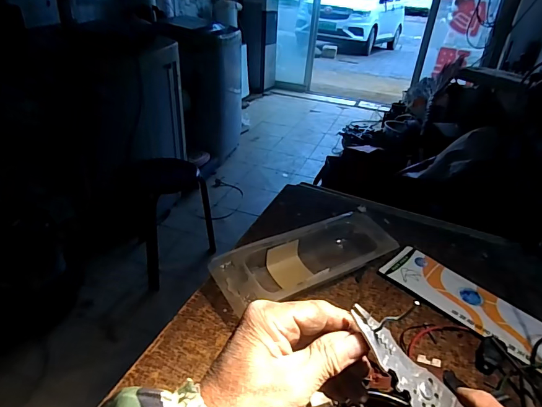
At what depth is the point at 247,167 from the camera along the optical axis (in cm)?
263.2

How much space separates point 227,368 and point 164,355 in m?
0.17

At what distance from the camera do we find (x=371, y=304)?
1.517 feet

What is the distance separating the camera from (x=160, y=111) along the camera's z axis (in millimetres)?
1796

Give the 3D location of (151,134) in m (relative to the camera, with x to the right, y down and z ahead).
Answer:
(-0.559, -0.322, 1.759)

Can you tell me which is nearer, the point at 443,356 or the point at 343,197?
the point at 443,356

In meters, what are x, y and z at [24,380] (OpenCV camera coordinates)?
(-0.814, 0.582, 1.237)

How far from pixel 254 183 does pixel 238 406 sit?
7.411 ft

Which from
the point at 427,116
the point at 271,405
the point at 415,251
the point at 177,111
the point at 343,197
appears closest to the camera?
the point at 271,405

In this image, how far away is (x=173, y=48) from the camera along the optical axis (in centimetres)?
181.2

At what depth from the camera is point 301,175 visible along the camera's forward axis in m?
2.58

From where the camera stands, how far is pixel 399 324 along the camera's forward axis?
1.445 feet

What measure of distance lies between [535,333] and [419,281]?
0.448 ft

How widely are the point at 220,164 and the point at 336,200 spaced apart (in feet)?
6.43

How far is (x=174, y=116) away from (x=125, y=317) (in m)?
1.00

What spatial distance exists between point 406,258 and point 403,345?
0.16m

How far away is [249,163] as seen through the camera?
2695 millimetres

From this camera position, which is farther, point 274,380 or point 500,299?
point 500,299

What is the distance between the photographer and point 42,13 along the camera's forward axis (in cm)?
181.4

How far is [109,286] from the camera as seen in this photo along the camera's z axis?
61.46 inches

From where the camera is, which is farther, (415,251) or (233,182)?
(233,182)

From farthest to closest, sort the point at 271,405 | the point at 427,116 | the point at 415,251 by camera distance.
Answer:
the point at 427,116 > the point at 415,251 > the point at 271,405

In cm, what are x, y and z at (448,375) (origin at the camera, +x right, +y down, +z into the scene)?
(17.7, 17.2, 37.5)
